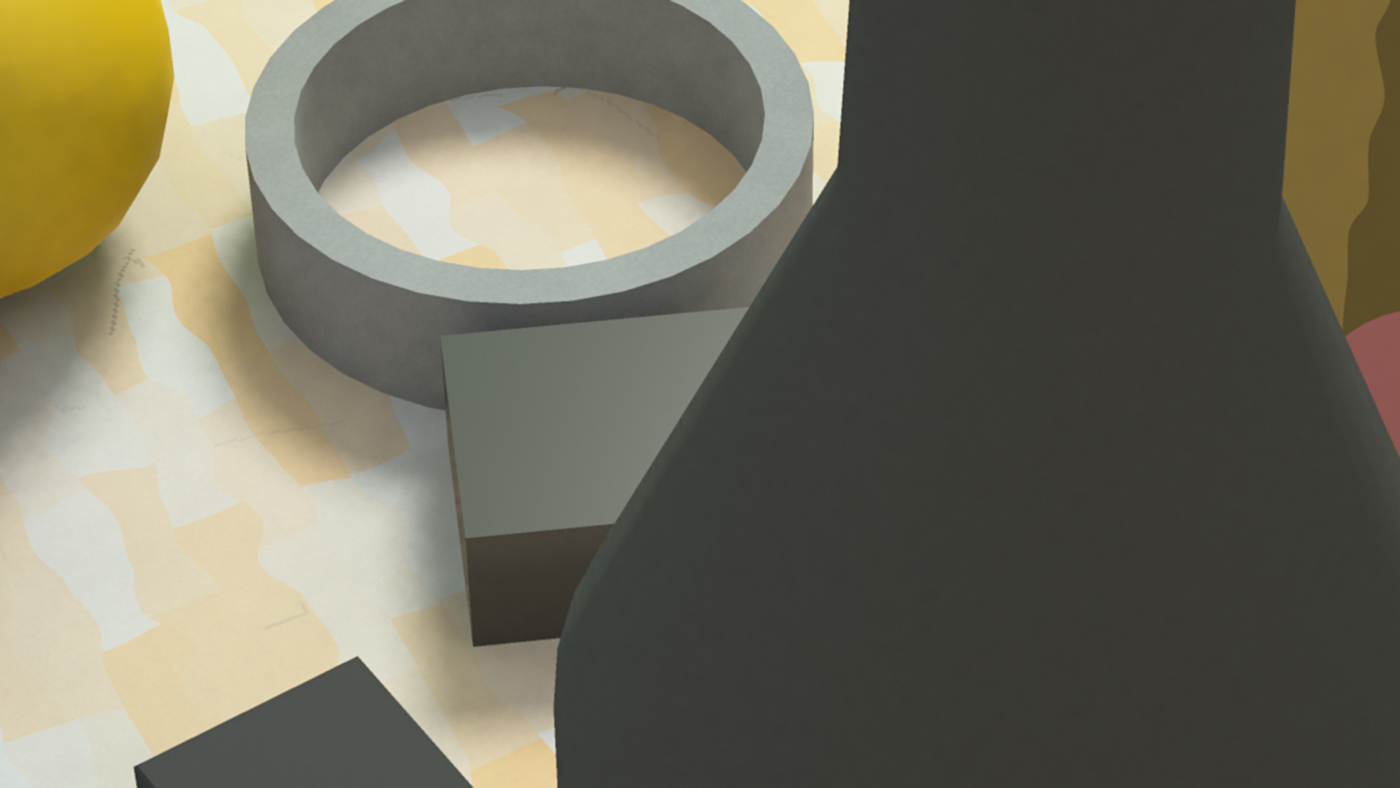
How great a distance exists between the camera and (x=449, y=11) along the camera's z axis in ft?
2.15

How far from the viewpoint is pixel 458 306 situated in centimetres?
59.6

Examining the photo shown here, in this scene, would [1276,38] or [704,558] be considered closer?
[1276,38]

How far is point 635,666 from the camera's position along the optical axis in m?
0.30

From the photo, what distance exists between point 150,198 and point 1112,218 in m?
0.41

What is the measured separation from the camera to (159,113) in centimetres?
61.5

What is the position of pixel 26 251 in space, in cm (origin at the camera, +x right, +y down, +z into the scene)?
(-10.4, -2.2, 60.3)

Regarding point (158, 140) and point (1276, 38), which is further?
point (158, 140)

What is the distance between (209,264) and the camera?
638mm

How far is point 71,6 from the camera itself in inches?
23.37

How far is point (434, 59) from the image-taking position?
2.173 feet

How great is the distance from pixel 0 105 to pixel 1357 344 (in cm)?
22.7

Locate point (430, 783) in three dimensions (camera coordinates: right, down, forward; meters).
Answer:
(-0.035, 0.050, 0.501)

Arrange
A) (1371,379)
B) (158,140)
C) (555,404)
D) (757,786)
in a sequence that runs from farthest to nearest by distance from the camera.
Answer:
(158,140), (555,404), (1371,379), (757,786)

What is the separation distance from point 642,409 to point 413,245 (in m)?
0.08

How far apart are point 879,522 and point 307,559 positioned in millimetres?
320

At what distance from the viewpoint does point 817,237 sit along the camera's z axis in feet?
0.92

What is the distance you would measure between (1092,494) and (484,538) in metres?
0.29

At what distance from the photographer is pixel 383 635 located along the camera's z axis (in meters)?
0.58

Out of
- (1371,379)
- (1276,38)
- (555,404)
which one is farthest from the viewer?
(555,404)

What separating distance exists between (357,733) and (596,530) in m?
0.07

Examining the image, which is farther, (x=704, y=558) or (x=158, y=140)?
(x=158, y=140)

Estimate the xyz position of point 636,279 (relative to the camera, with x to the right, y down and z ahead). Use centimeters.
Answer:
(-1.0, -1.8, 59.8)
